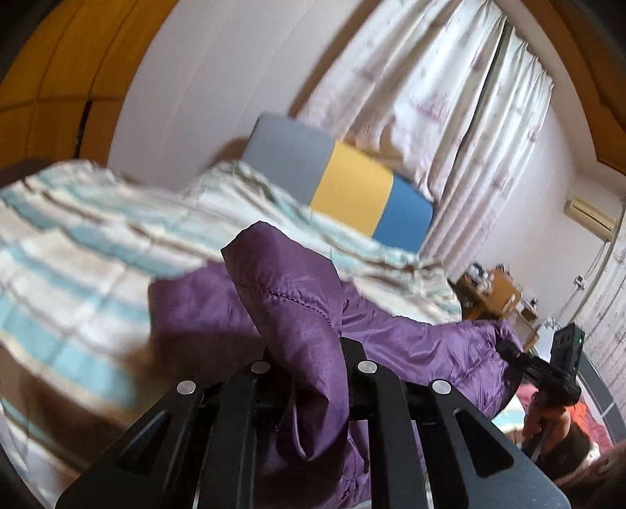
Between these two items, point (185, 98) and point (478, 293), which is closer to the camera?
point (185, 98)

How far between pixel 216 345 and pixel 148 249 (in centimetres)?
21.9

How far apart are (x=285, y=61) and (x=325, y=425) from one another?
1495mm

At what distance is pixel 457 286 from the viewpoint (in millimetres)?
1715

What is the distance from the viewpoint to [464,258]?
1595 mm

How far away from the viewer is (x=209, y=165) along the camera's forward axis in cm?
123.4

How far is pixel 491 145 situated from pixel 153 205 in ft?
5.814

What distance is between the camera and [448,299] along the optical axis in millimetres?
1060

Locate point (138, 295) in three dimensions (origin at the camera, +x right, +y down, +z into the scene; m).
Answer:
(-0.220, 0.043, 0.244)

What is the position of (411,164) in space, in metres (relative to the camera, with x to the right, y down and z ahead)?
(0.545, -0.537, 1.187)

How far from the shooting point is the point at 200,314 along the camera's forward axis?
0.240 meters

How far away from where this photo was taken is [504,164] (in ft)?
4.051

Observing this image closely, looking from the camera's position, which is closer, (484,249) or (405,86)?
(405,86)

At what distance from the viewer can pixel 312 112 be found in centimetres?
110.5

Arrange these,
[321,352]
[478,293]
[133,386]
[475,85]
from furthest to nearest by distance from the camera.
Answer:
[478,293] → [475,85] → [133,386] → [321,352]

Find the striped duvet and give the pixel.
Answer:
(78, 242)

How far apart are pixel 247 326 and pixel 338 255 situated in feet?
1.740

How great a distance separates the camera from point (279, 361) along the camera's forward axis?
0.253ft
